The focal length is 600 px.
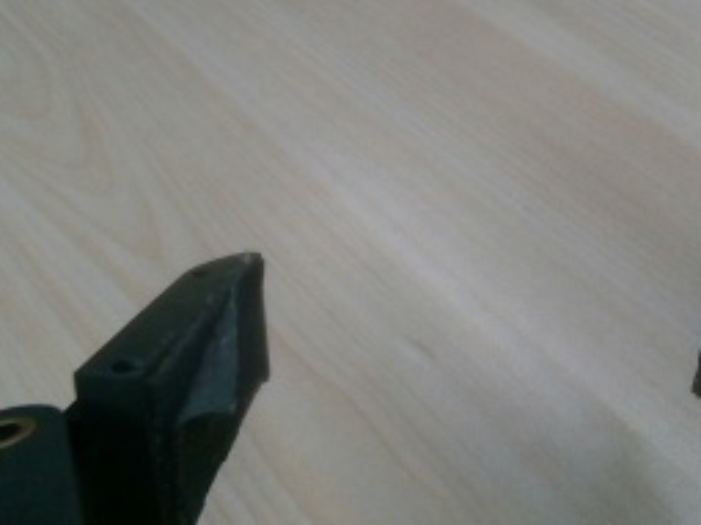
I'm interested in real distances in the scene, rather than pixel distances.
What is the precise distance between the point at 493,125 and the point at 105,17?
0.150m

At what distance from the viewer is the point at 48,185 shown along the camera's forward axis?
0.630ft

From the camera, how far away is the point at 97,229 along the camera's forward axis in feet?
0.592

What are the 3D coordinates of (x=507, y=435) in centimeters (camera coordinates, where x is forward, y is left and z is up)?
(13.0, -3.5, -3.9)

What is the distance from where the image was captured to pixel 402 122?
17.9 cm

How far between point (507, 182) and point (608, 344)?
0.053 metres

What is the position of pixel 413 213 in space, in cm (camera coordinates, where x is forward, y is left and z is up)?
(16.3, -1.8, 1.4)

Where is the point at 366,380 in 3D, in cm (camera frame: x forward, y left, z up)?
(14.3, -0.4, -2.8)

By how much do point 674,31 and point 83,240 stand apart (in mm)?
190

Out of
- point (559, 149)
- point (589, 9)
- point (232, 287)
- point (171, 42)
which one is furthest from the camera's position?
point (171, 42)

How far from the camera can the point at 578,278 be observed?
14.4 centimetres

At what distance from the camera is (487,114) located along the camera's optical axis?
175 millimetres

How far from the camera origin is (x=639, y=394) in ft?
0.421

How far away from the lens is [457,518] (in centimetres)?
12.5

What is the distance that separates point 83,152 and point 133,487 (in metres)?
0.151

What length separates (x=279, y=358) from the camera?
15.0 cm

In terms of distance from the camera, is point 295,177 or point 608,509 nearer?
point 608,509

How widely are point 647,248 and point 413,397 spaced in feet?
0.231

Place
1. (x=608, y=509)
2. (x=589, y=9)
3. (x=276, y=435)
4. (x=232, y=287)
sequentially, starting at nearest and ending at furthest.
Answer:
1. (x=232, y=287)
2. (x=608, y=509)
3. (x=276, y=435)
4. (x=589, y=9)

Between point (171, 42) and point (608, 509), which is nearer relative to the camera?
point (608, 509)

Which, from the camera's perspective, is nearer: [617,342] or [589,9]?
[617,342]

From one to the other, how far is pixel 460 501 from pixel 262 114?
0.127 metres

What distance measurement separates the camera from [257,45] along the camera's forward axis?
207mm
